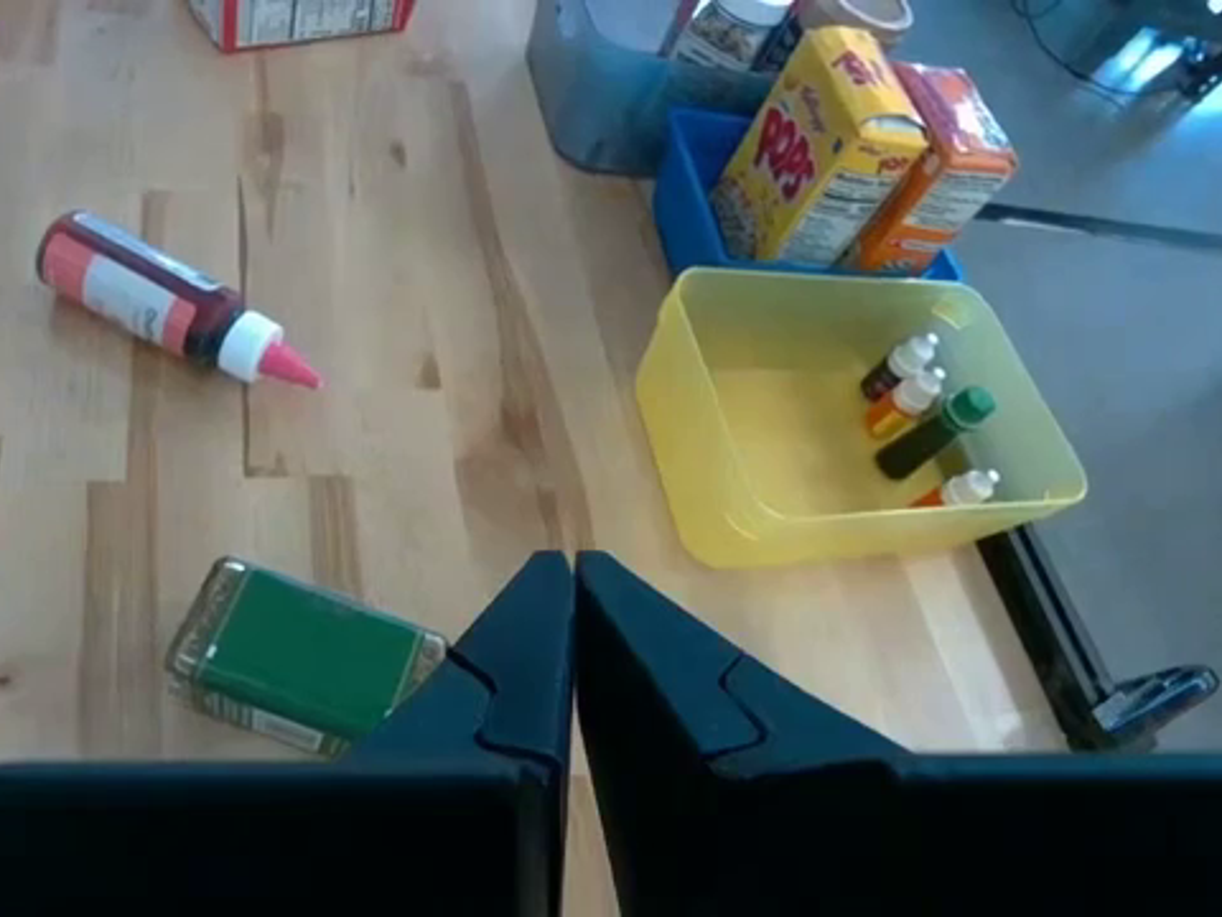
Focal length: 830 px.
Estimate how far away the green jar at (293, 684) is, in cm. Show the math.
Physical span: about 4.7 cm
Opposite edges: (274, 734), (330, 592)
Span in the image = sqrt((330 - 274)^2 + (734 - 592)^2) = 153 px
Depth = focal length * physical span / span in the image = 830 * 4.7 / 153 = 25.5 cm
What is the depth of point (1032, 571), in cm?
40.5
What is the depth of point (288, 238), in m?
0.400
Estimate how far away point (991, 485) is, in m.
0.384
